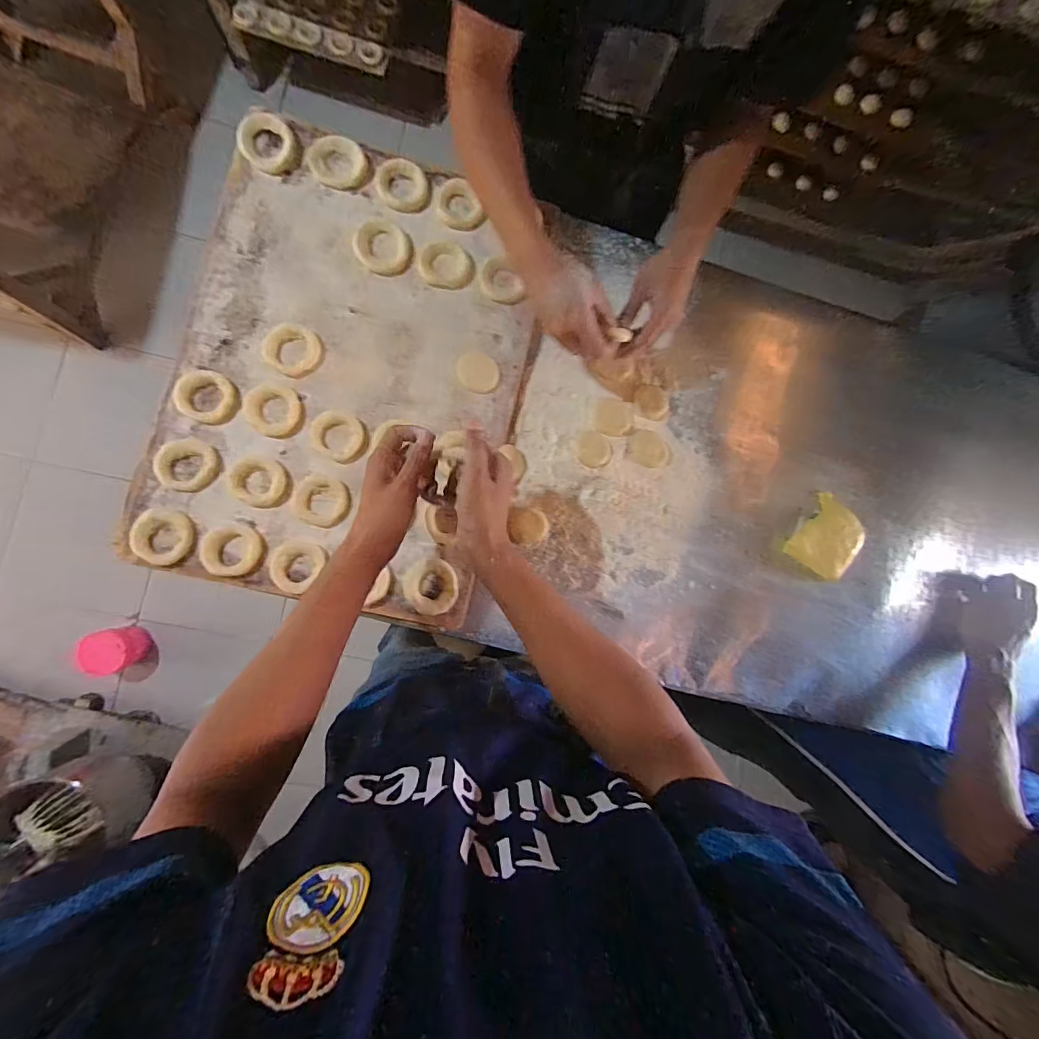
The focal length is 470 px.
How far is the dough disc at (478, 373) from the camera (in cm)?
63.8
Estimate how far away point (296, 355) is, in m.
0.597
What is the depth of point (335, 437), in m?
0.598
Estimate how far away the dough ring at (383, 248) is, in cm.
62.7
